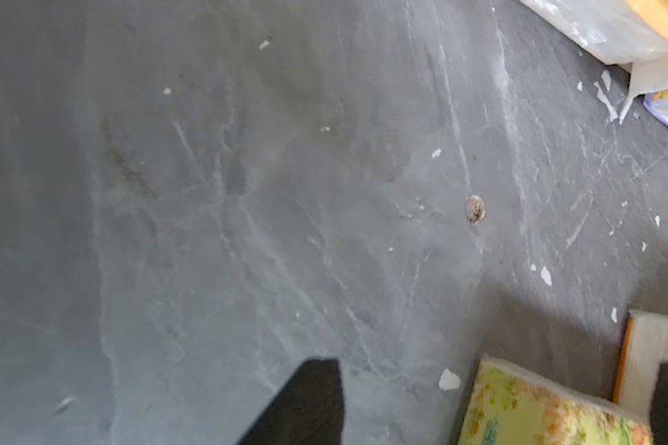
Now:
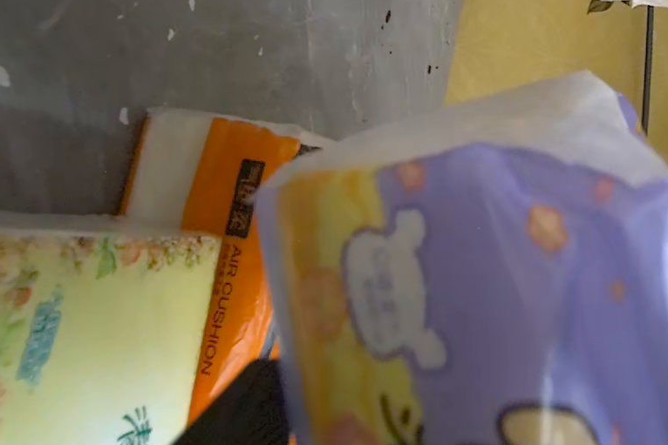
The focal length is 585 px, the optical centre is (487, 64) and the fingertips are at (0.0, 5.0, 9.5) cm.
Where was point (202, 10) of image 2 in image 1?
[665, 224]
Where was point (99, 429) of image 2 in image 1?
out of view
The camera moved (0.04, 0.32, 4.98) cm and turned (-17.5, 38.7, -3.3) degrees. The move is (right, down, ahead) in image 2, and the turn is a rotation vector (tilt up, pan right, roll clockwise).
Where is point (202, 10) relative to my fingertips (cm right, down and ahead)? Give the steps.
In image 1: (665, 224)
Lens distortion: small
Without the rotation = (665, 224) rotated by (17.5, -38.7, 3.3) degrees = (247, 35)
Parallax in x = 247 − 202 = 45 px
Pixels from centre = 247 − 487 = -240 px
Depth = (focal length × move right − pixels from centre × move ahead) ÷ parallax = (585 × 0.04 − (-240) × 4.98) ÷ 45 = (23.4 − (-1195.2)) ÷ 45 = 1218.6 ÷ 45 = 27.1 cm
Right of the camera = (x − centre x) × depth ÷ focal length = (202 − 487) × 27.1 ÷ 585 = -13.2 cm
Down from the camera = (y − centre y) × depth ÷ focal length = (10 − 64) × 27.1 ÷ 585 = -2.5 cm
Offset = (right, down, depth) − fingertips = (-13.2, -2.5, 27.1) − (0.0, 5.0, 9.5) = (-13.2, -7.5, 17.6) cm
Between the fingers? no
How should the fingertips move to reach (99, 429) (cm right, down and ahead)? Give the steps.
In image 1: out of view, so can't triangulate
Depth ≈ 16.1 cm
Right of the camera ≈ -10.7 cm
Down from the camera ≈ 9.5 cm
Offset = (right, down, depth) − fingertips = (-10.7, 9.5, 16.1) − (0.0, 5.0, 9.5) = (-10.7, 4.5, 6.6) cm
Between the fingers? no
